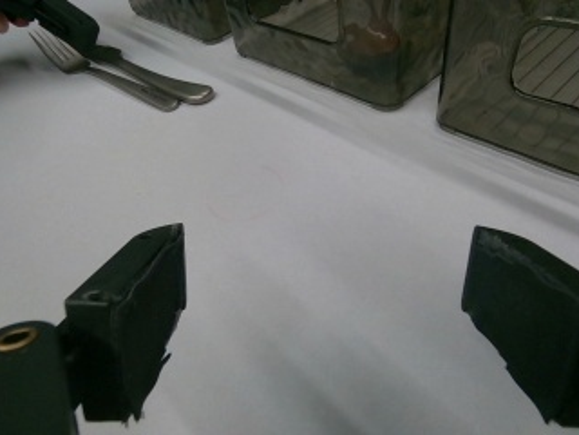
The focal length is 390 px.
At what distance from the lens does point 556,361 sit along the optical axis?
0.069m

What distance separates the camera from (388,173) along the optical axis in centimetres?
18.7

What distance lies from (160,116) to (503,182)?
208 mm

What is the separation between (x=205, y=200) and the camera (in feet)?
0.649

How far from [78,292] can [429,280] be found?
4.66 inches

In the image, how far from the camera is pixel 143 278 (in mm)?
71

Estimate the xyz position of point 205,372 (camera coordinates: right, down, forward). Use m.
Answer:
(-0.029, 0.054, 0.137)

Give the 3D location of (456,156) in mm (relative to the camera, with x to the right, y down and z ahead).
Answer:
(80, -29, 188)

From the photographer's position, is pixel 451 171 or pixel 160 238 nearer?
pixel 160 238

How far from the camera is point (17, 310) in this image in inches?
6.74

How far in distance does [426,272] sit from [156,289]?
0.104 m

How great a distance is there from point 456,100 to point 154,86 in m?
0.206

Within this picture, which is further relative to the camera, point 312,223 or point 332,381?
point 312,223

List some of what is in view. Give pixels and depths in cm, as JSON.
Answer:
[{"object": "fork", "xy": [69, 58], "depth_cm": 34.5}]

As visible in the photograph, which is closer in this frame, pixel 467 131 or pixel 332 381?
pixel 332 381

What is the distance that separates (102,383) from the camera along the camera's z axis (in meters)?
0.065

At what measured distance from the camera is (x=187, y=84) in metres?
0.275

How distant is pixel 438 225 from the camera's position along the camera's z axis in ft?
0.527
